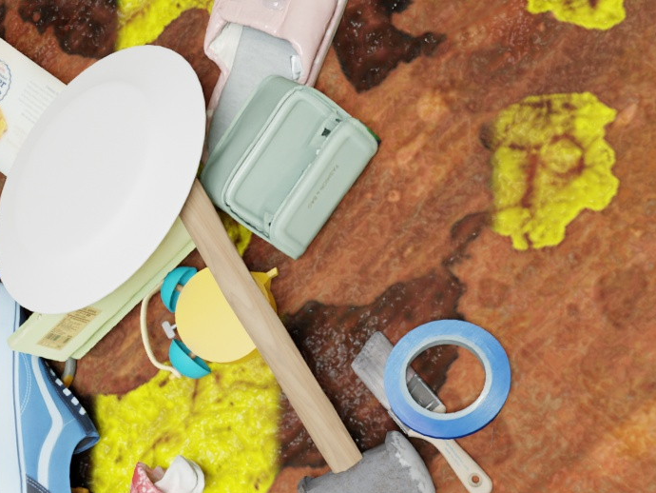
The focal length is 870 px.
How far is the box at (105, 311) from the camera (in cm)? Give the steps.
Endpoints: (13, 350), (190, 237)
Actual size ~ 18.1 cm
Size in the image = sqrt((190 - 13)**2 + (350 - 237)**2) = 210 px
Distance = focal length * actual size / size in the image = 870 * 18.1 / 210 = 75.0 cm
